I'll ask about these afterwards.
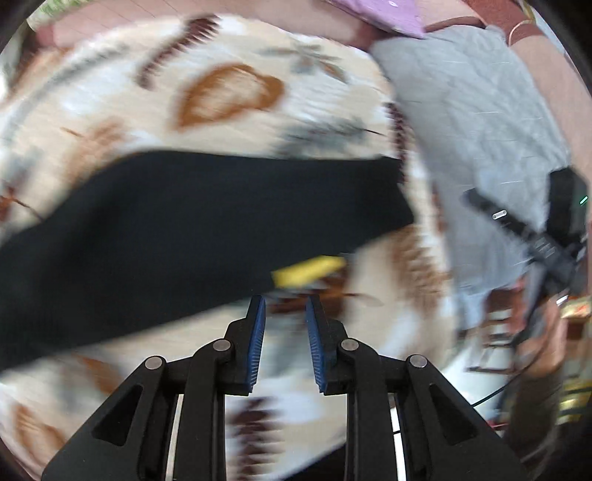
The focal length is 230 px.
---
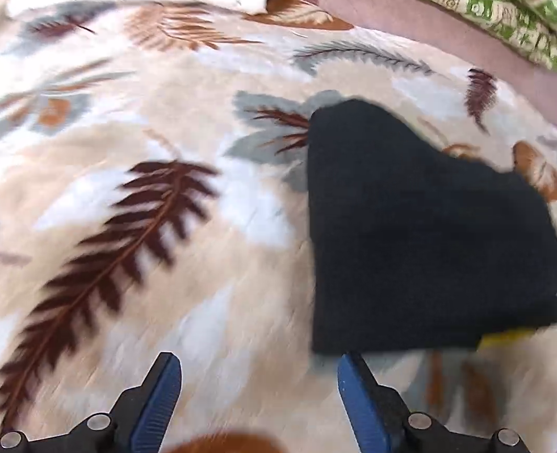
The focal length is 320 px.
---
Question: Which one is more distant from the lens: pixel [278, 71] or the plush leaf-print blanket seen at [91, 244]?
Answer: Pixel [278, 71]

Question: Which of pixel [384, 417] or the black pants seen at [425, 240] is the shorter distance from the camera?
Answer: Pixel [384, 417]

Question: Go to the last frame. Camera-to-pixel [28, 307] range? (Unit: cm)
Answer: 13.3 cm

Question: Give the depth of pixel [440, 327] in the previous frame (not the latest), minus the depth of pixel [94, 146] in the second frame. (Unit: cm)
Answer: 8.0 cm

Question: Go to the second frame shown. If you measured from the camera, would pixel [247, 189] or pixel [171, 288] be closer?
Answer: Pixel [171, 288]

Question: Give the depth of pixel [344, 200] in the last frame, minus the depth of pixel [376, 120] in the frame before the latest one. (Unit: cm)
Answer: -15.5 cm

